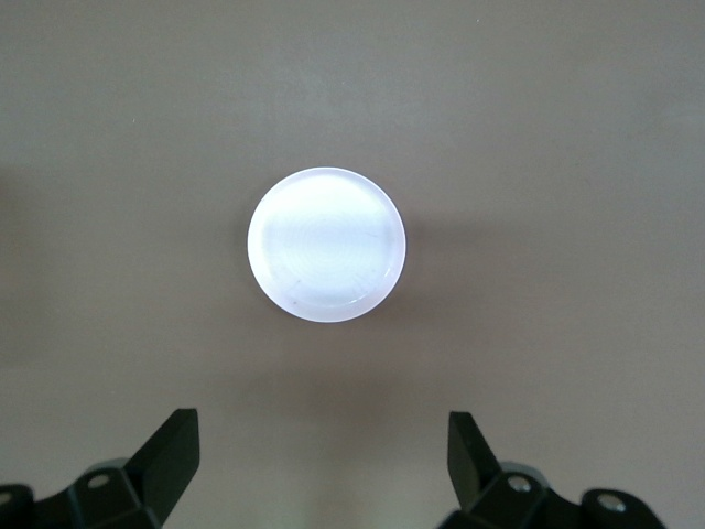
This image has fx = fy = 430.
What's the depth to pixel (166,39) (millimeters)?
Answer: 463 mm
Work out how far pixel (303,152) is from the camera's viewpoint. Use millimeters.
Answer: 492 mm
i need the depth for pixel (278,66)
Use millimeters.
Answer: 471 mm
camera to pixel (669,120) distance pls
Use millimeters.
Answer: 488 mm
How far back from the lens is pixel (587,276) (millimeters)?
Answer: 530 mm
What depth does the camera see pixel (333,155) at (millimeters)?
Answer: 493 mm
